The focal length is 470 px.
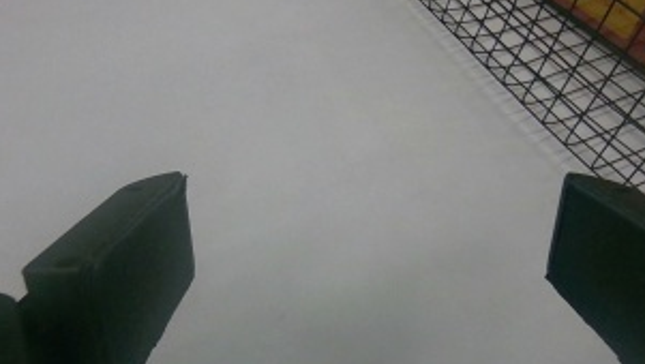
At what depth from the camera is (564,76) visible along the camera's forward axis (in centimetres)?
21.3

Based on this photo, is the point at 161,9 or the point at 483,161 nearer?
the point at 483,161

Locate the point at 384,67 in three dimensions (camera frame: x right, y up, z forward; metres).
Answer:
(0.030, 0.054, 0.223)

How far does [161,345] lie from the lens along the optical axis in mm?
139

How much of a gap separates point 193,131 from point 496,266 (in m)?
0.13

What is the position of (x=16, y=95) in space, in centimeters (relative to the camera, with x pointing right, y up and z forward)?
(-14.0, 3.9, 22.1)

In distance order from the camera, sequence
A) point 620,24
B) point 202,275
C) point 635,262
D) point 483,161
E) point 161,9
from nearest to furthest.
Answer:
point 635,262
point 202,275
point 483,161
point 620,24
point 161,9

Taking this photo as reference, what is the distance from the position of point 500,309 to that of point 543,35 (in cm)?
15.8

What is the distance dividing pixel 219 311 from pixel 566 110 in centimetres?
16.5

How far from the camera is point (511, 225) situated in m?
0.16

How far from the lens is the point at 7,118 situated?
210mm

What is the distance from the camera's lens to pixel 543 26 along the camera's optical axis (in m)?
0.24

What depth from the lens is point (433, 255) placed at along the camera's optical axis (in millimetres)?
155

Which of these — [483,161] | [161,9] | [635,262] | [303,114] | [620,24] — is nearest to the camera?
[635,262]

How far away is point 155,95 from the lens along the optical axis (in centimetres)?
21.7

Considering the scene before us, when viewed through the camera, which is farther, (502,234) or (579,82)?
(579,82)

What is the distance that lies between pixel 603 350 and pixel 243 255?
11.6 centimetres

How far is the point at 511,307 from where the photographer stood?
0.462 feet

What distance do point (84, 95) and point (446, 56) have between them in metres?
0.17

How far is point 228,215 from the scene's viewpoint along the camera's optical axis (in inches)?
6.70

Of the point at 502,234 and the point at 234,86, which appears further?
the point at 234,86

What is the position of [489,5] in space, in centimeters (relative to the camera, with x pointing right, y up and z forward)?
(8.7, 9.2, 24.4)

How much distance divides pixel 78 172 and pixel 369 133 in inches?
4.60
